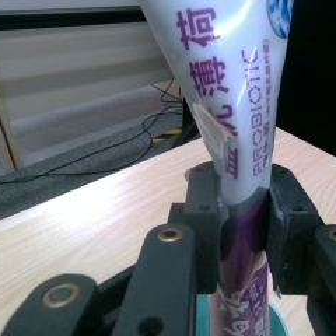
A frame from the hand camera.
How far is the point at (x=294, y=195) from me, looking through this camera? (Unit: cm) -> approximately 8.1 cm
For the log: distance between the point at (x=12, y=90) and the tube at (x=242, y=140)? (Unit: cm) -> approximately 147.3 cm
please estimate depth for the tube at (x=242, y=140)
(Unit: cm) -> approximately 7.5 cm
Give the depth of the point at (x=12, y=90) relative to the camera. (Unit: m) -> approximately 1.355 m
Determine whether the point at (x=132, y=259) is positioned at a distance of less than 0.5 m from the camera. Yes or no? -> yes
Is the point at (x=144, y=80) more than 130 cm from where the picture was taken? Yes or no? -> yes
